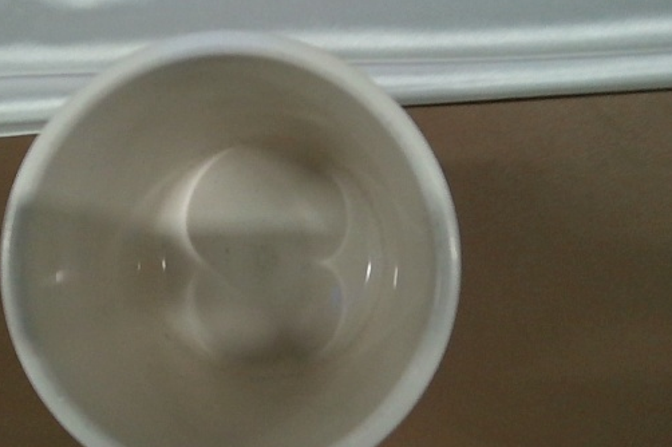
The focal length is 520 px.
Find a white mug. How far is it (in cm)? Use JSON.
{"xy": [230, 242], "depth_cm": 17.7}
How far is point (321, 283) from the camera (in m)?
0.174
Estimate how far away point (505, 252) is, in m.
0.227
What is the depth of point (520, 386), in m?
0.233
